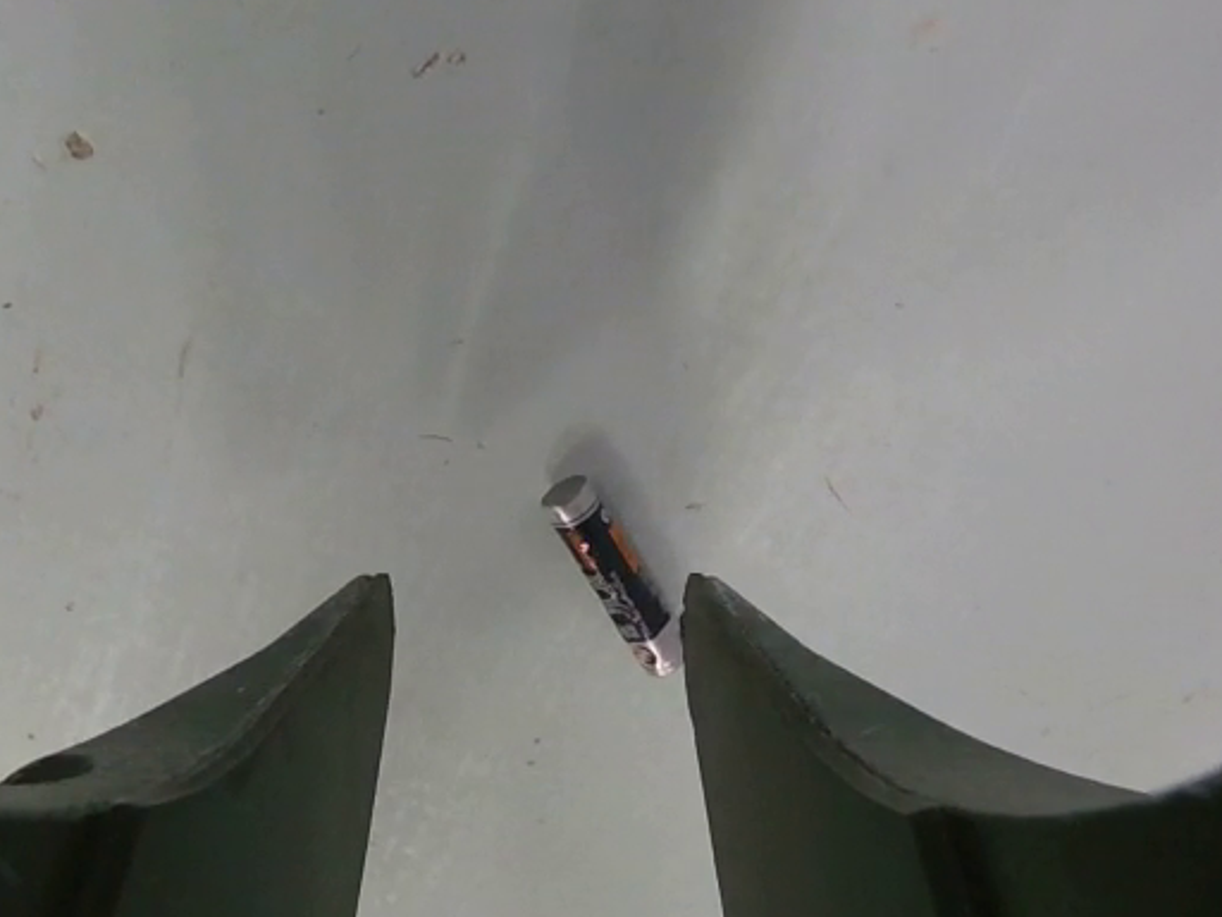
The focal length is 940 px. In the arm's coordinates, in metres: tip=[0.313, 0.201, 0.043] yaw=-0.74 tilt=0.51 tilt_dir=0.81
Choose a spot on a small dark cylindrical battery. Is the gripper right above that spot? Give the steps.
Small dark cylindrical battery: pixel (597, 543)
Spot straight below the gripper: (535, 522)
Error right in the picture ≈ 0.011 m
Error up in the picture ≈ -0.001 m
Picture right, in the arm's axes = (cos(yaw), sin(yaw)) = (cos(-0.74), sin(-0.74)) = (0.738, -0.674)
Picture up, in the arm's axes = (-sin(yaw), cos(yaw)) = (0.674, 0.738)
Move = error right × picture right + error up × picture up = 0.011 × (0.738, -0.674) + (-0.001) × (0.674, 0.738) = (0.007, -0.008) m
Target = tip + move = (0.313, 0.201) + (0.007, -0.008) = (0.320, 0.193) m
Distance to move = √(0.007² + (-0.008)²) = 0.011 m
Lined up (within 0.02 m)? 0.011 < 0.02, so yes
